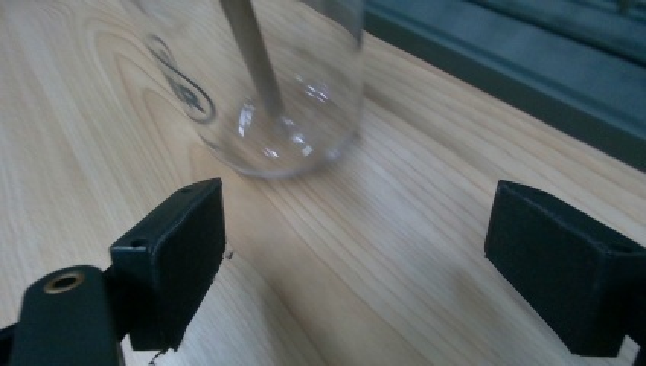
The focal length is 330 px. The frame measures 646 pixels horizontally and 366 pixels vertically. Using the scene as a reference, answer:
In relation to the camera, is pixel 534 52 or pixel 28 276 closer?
pixel 28 276

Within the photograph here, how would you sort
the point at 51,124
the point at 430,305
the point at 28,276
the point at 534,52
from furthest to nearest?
the point at 51,124 > the point at 534,52 > the point at 28,276 > the point at 430,305

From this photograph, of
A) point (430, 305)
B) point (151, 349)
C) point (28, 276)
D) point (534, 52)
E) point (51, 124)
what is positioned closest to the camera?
point (151, 349)

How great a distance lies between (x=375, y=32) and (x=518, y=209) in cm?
14.9

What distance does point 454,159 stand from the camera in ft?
0.46

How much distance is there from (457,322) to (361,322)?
30 mm

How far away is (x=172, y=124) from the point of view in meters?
0.17

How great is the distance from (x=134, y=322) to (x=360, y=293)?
2.76 inches

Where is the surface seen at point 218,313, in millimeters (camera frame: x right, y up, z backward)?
(-36, -45, -113)

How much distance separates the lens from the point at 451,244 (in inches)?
4.68

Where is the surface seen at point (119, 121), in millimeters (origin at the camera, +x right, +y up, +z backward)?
(-108, 33, -175)

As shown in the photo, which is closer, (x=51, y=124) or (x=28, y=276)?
(x=28, y=276)

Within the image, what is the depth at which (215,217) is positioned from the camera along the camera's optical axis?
8.5cm

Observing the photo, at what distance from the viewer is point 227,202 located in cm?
13.9

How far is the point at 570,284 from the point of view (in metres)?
0.07

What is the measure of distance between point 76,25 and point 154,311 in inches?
10.62

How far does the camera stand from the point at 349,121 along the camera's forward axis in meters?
0.16

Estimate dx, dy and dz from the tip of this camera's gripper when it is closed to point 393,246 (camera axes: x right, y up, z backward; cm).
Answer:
(1.7, -1.7, -0.8)

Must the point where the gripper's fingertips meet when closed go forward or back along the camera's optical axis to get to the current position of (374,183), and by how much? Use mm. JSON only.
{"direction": "forward", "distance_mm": 24}

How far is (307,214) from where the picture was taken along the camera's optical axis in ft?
0.43

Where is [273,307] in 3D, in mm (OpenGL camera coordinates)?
(-17, -42, -113)

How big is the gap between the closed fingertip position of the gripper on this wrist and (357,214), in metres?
0.02

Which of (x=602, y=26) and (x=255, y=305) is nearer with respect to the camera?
(x=255, y=305)

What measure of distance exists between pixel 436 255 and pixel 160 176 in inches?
4.81

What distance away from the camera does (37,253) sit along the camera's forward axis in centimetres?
13.4

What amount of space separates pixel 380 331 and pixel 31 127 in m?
0.21

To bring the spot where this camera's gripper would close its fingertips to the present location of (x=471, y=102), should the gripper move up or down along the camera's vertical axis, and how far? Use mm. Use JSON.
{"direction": "up", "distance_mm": 44}
